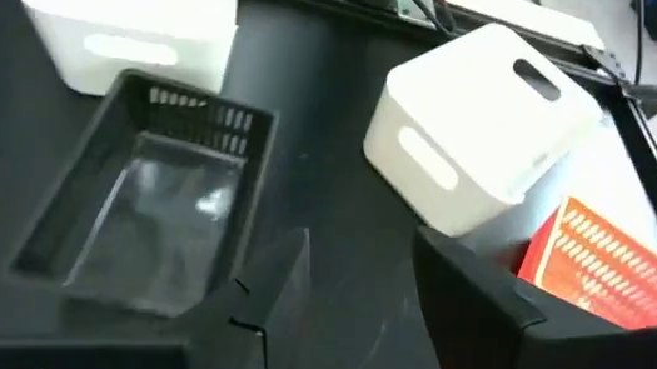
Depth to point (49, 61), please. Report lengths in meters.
About 0.332 meters from the camera.

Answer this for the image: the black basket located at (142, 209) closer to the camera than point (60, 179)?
nope

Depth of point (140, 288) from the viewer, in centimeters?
I'd say 26.1 centimeters.

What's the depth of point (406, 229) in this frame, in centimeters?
Looks like 34.2 centimeters.

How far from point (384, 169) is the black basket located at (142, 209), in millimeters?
Estimated: 194 millimeters.

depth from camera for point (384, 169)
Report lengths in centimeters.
It's about 35.5 centimeters away.

